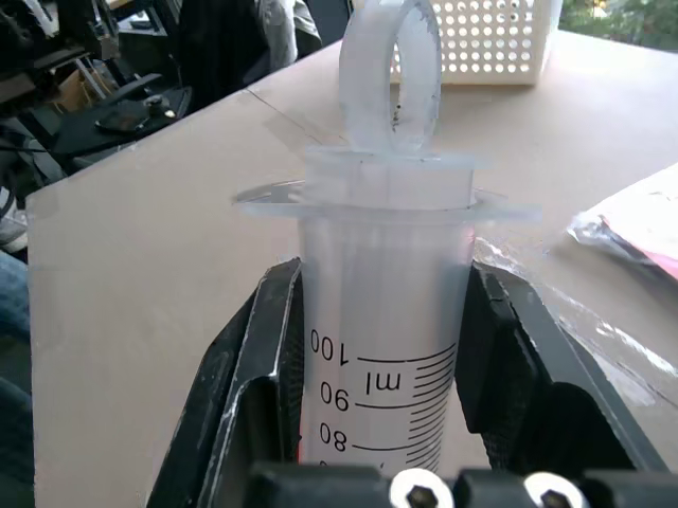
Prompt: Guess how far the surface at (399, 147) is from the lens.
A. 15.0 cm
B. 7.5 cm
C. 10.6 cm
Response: B. 7.5 cm

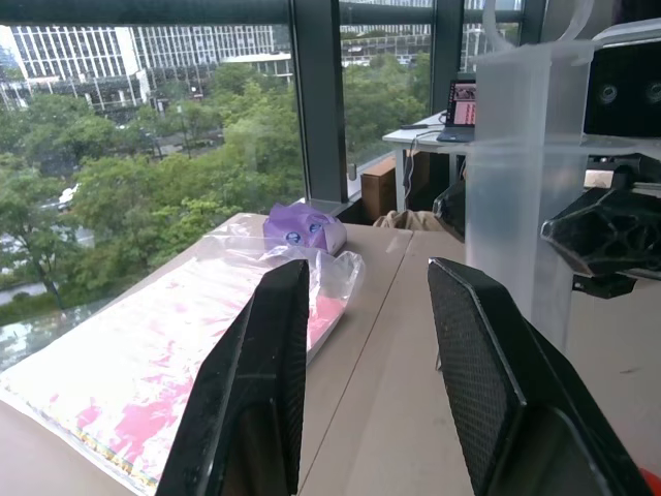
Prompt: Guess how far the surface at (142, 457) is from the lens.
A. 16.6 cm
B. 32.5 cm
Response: B. 32.5 cm

